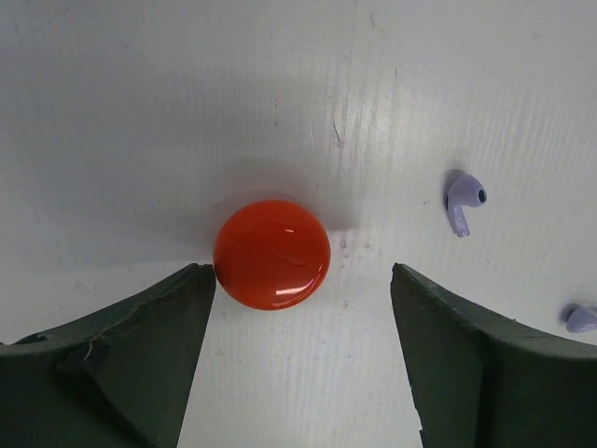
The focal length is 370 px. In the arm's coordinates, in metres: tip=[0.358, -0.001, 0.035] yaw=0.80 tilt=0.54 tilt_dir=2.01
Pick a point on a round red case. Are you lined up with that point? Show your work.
Round red case: pixel (272, 254)
Going straight down, the gripper lands at: (299, 271)
Error right in the image ≈ -0.010 m
Error up in the image ≈ 0.009 m
Image right, in the arm's axes = (cos(yaw), sin(yaw)) = (cos(0.80), sin(0.80)) = (0.697, 0.717)
Image up, in the arm's axes = (-sin(yaw), cos(yaw)) = (-0.717, 0.697)
Move = error right · image right + error up · image up = -0.010 · (0.697, 0.717) + 0.009 · (-0.717, 0.697) = (-0.013, -0.001) m
Goal = tip + move = (0.358, -0.001) + (-0.013, -0.001) = (0.345, -0.002) m
Length of the move = √((-0.013)² + (-0.001)²) = 0.013 m
Lined up (within 0.02 m)? 0.013 < 0.02, so yes
